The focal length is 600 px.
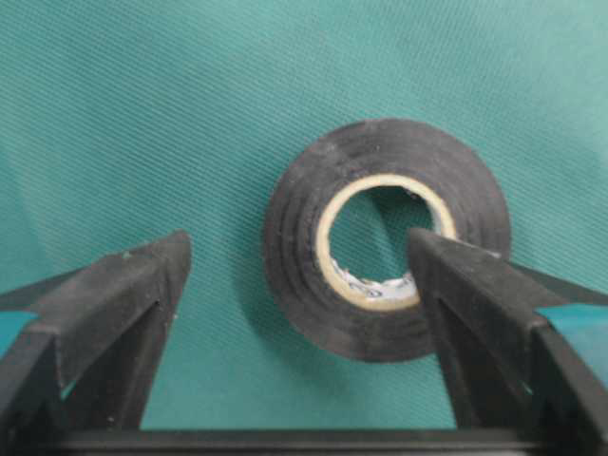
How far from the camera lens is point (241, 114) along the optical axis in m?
0.184

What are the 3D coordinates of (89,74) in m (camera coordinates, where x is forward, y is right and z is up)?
(0.184, -0.063, 0.046)

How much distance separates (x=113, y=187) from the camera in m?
0.187

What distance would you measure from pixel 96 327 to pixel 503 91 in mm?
136

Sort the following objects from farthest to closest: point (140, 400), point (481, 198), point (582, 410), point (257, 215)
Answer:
1. point (257, 215)
2. point (481, 198)
3. point (140, 400)
4. point (582, 410)

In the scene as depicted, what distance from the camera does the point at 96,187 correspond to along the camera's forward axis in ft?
0.614

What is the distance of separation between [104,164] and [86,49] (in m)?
0.035

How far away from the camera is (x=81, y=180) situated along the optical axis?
0.187 m

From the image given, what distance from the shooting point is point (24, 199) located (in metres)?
0.188

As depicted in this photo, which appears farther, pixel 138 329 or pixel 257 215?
pixel 257 215

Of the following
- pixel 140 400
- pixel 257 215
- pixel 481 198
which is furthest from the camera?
pixel 257 215

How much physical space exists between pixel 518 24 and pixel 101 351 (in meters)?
0.148

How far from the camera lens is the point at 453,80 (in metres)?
0.181

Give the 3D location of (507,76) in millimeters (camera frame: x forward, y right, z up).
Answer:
(180, 63, 44)

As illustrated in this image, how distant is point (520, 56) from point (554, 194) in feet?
0.140

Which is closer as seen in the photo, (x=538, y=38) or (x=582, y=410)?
(x=582, y=410)

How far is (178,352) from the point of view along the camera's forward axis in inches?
7.54

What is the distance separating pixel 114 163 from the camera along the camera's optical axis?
0.186 metres

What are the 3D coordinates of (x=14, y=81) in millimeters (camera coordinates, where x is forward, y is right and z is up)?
(185, -86, 44)

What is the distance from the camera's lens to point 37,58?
0.603 feet

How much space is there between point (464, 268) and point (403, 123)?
0.172 feet

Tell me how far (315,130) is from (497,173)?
56 mm

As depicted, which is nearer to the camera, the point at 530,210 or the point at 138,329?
the point at 138,329
